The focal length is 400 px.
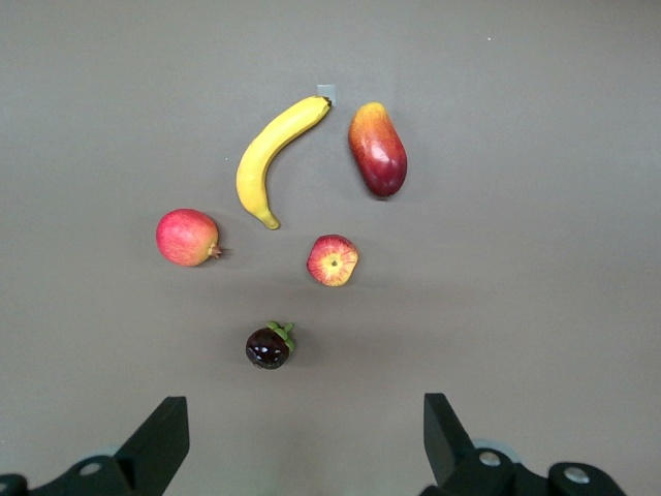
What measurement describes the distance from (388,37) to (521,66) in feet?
0.596

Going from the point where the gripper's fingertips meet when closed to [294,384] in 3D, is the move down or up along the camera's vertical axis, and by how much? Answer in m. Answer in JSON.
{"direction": "down", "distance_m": 0.141}

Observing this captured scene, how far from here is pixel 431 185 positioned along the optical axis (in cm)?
56.1

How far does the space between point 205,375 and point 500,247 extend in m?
0.481

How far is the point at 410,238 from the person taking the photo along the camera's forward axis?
57.4 cm

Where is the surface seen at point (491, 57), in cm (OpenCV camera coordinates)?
(21.0, -26.1, 53.1)

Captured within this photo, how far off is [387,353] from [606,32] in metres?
0.529

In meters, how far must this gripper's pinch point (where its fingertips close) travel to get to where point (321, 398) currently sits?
0.482

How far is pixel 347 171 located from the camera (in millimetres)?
559

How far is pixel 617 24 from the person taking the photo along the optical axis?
0.522 m

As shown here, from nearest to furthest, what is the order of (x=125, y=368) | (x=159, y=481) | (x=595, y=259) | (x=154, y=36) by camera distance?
(x=159, y=481), (x=154, y=36), (x=595, y=259), (x=125, y=368)

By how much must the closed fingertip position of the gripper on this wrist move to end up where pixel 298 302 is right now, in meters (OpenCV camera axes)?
(-0.041, 0.011, 0.428)

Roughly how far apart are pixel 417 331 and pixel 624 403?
1.130ft

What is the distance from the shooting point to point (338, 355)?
0.606 metres

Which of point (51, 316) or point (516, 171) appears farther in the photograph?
point (51, 316)

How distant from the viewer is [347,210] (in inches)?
22.36

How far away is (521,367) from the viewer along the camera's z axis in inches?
23.83

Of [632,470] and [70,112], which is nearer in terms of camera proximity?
[70,112]

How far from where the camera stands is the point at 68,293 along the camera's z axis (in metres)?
0.593

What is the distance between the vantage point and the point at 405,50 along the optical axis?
53.0 cm

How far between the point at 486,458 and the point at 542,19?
600 mm

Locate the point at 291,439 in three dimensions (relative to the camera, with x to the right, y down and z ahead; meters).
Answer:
(-0.066, 0.296, 0.631)

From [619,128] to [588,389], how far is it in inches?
15.18

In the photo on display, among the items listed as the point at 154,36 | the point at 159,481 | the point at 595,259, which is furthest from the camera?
the point at 595,259

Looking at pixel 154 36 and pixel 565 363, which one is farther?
pixel 565 363

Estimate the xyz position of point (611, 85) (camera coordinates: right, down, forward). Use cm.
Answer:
(37.5, -22.5, 53.5)

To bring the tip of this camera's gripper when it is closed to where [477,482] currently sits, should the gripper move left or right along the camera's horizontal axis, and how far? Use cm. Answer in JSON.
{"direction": "right", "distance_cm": 4.5}
